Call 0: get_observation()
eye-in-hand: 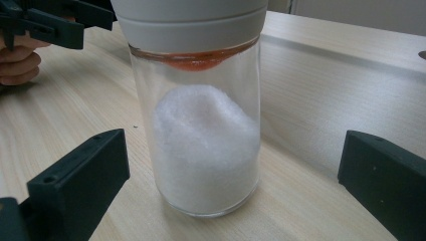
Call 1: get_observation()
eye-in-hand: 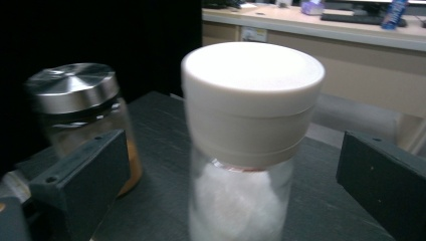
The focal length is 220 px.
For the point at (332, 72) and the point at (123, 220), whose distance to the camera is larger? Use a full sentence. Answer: Between the point at (332, 72) and the point at (123, 220), the one lying at greater depth is the point at (332, 72).
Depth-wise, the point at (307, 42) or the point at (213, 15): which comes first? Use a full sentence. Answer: Of the point at (213, 15) and the point at (307, 42), the one nearer the lens is the point at (307, 42).
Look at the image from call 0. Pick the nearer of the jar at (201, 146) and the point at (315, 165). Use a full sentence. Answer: In the comparison between the jar at (201, 146) and the point at (315, 165), the closer to the camera is the jar at (201, 146).
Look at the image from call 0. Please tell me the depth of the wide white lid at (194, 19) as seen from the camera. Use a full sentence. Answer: Relative to the camera, the wide white lid at (194, 19) sits at a depth of 0.058 metres.
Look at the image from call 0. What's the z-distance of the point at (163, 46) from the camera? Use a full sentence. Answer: The distance between the lens and the point at (163, 46) is 0.065 metres.
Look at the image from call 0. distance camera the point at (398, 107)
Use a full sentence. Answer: The distance from the camera to the point at (398, 107) is 0.201 metres.
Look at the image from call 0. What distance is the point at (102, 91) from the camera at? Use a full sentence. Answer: The point at (102, 91) is at a depth of 0.239 metres.
